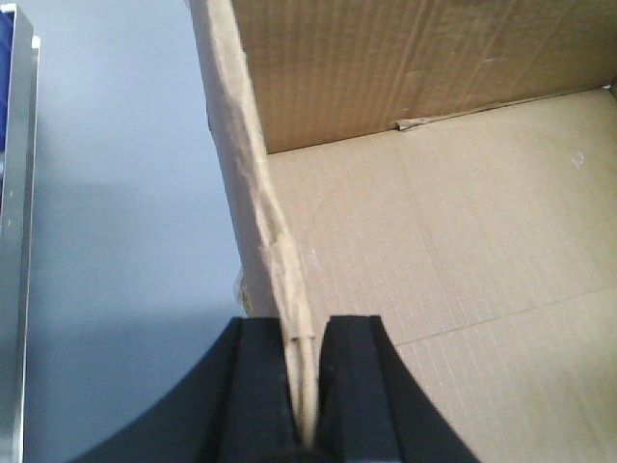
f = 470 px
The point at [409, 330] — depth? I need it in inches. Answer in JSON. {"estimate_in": 11.4}
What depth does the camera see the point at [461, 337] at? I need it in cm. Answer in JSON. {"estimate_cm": 28.8}
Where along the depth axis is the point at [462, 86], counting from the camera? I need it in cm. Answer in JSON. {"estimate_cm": 32.3}
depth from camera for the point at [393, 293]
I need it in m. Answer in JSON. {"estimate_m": 0.296}
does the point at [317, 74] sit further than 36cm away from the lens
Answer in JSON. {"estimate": false}
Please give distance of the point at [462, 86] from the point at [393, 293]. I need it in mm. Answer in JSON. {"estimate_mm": 148}
